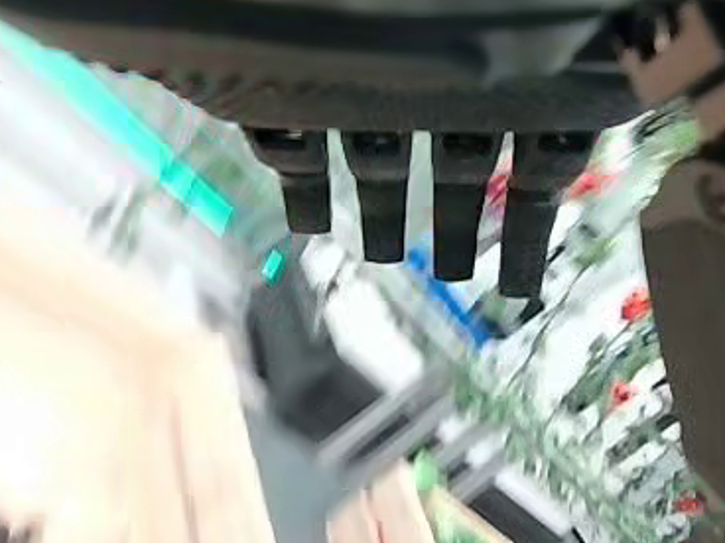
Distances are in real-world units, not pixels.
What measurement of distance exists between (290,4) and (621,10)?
0.094 feet

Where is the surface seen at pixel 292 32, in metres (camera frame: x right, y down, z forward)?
(-0.006, -0.021, 0.056)

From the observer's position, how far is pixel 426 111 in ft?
0.265

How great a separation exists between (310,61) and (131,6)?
0.051 feet

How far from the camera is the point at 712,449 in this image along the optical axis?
0.260ft

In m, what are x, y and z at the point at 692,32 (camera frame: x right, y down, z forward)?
(0.030, -0.021, 0.054)

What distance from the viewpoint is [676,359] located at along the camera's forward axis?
79 millimetres

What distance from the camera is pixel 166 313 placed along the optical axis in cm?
48.1

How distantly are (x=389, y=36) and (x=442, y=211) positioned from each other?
108 mm

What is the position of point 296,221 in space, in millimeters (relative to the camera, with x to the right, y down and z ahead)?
(-19, -14, 175)

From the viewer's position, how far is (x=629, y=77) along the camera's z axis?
62mm

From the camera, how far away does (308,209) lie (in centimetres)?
17.0

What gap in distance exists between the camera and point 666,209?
69 mm

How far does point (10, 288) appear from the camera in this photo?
16.55 inches

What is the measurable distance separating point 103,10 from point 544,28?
38mm

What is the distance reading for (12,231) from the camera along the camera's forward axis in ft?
1.343
